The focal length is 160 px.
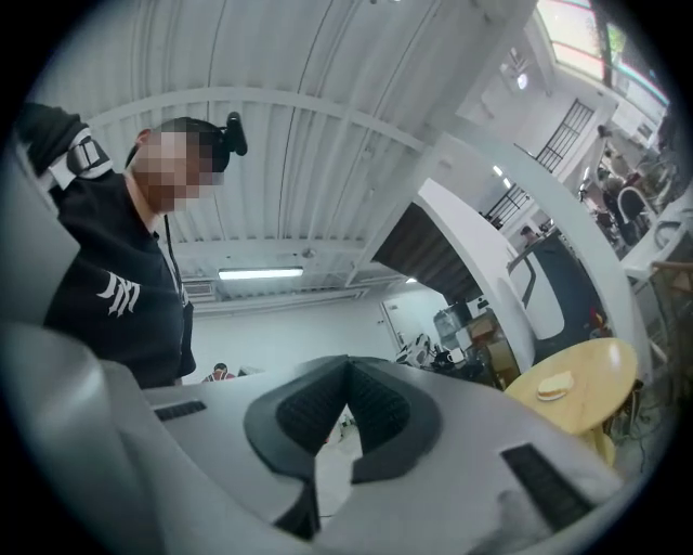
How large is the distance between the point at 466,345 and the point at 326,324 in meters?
2.539

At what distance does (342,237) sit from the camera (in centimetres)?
248.6

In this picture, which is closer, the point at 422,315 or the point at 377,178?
the point at 377,178

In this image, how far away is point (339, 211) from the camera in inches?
80.05

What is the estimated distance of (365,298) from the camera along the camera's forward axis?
4.069m

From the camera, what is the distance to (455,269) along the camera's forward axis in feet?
8.769

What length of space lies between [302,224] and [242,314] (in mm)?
2228

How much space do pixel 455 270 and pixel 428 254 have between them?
65.0 centimetres

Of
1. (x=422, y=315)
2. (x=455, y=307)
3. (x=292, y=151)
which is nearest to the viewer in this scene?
(x=292, y=151)

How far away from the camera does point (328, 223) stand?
2.161 m

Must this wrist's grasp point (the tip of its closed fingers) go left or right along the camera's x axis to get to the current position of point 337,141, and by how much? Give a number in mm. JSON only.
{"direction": "left", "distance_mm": 73}

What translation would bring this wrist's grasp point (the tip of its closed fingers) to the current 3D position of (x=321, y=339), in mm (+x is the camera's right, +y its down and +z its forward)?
(-514, 1211, 3032)

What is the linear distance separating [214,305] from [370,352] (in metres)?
3.177

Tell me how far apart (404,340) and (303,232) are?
3310mm

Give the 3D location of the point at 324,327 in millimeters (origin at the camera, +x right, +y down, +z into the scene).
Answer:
(-473, 1065, 3302)

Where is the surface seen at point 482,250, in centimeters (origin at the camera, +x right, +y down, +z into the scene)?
(156.2, -29.6, 157.3)

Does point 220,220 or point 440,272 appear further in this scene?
point 440,272

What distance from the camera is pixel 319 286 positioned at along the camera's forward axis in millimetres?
3618

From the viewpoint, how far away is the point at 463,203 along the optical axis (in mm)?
2884

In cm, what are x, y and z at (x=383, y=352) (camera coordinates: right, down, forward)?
(80.9, 168.2, 338.6)

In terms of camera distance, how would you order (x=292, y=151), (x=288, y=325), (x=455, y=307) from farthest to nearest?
1. (x=288, y=325)
2. (x=455, y=307)
3. (x=292, y=151)

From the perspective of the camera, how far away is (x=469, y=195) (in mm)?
4869

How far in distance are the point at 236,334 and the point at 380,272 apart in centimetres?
318.9

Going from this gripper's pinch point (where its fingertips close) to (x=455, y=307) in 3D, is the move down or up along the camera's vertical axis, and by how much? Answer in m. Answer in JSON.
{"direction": "down", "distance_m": 0.421}

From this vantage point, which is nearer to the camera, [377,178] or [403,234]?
[377,178]

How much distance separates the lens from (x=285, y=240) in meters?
2.136

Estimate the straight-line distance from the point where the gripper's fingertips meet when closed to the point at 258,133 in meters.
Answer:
1.698
